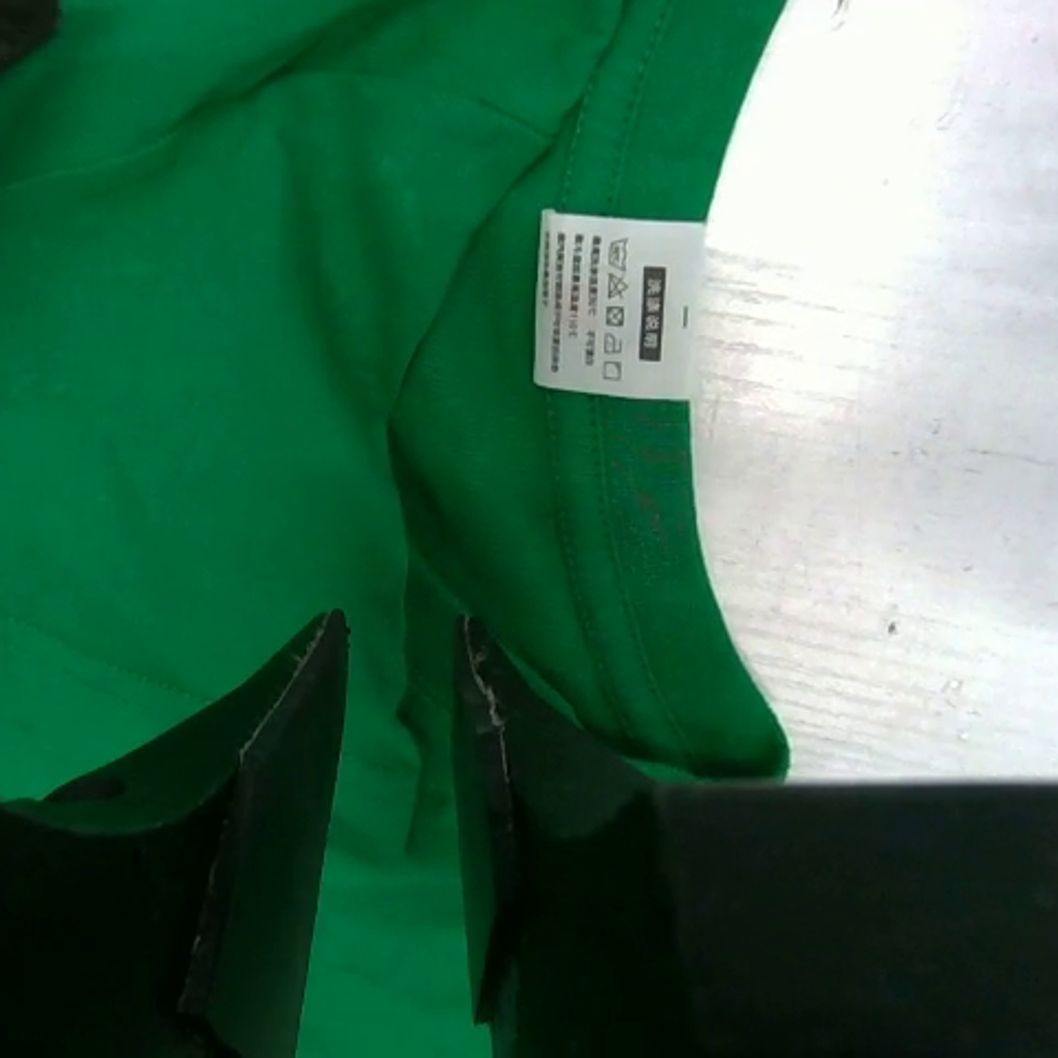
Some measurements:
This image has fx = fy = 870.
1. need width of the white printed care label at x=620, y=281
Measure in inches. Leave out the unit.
1.1
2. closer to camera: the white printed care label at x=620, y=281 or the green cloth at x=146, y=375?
white printed care label
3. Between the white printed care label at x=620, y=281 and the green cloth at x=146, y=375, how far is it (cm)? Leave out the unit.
9.7
